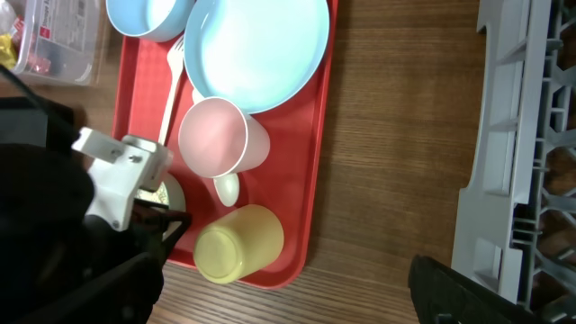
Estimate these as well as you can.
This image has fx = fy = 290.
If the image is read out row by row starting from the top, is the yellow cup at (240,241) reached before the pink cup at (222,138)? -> no
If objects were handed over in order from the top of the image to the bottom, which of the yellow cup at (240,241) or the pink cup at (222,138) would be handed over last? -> the yellow cup
